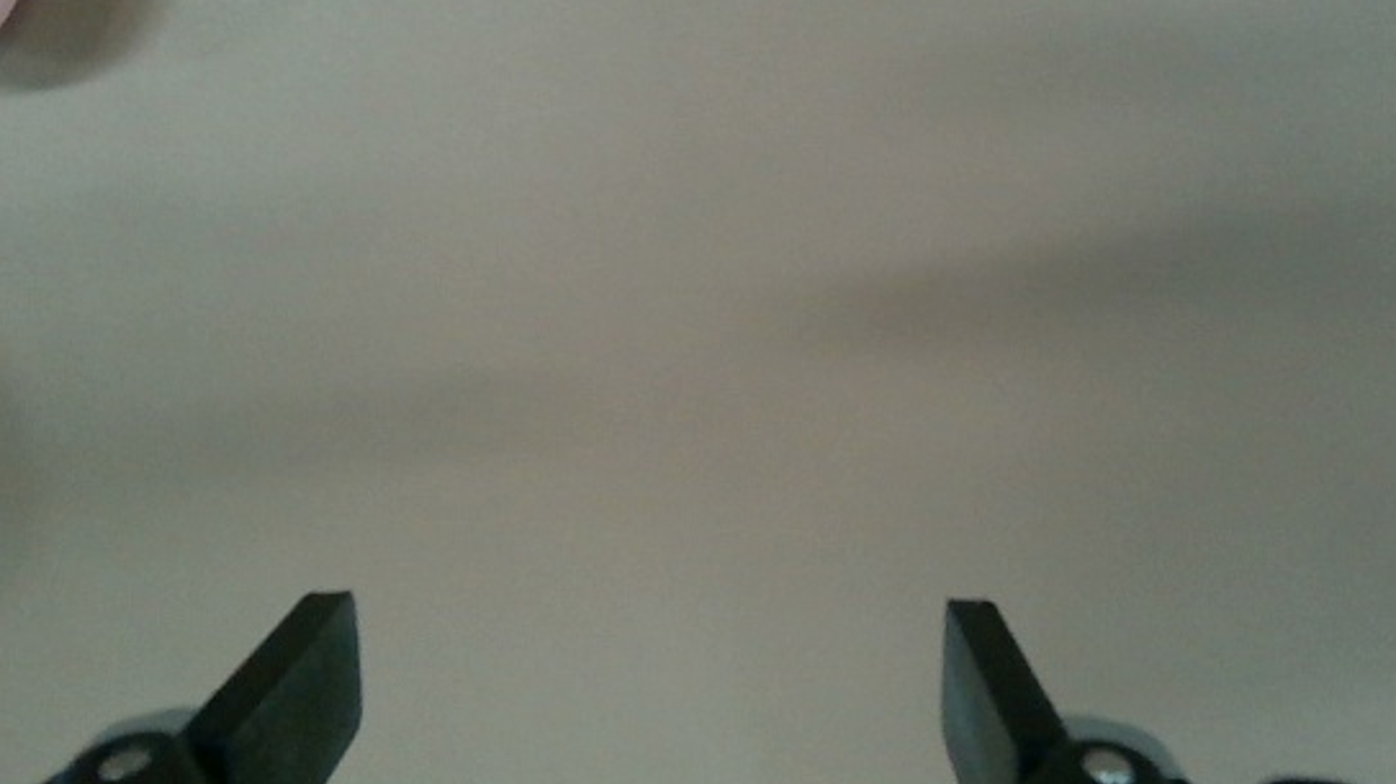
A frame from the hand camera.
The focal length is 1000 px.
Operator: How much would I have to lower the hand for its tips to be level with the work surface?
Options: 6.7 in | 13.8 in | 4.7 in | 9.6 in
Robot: 9.6 in
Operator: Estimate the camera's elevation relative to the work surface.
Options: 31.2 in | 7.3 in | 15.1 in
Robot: 15.1 in
